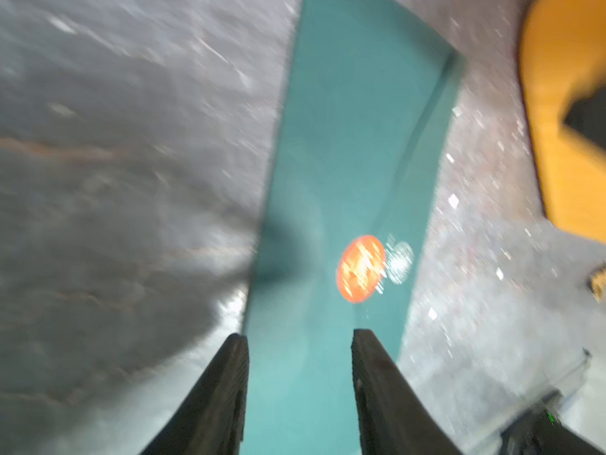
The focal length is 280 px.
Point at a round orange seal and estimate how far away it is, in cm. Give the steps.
Position in the image: (361, 267)
Edge pixels: (344, 297), (378, 239)
Span in the image = sqrt((378 - 344)^2 + (297 - 239)^2) = 67 px
Real span: about 3.2 cm
Depth = focal length * real span / span in the image = 280 * 3.2 / 67 = 13.4 cm
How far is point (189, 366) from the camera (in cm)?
10.0
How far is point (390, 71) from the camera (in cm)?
13.3
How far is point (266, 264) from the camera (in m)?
0.111
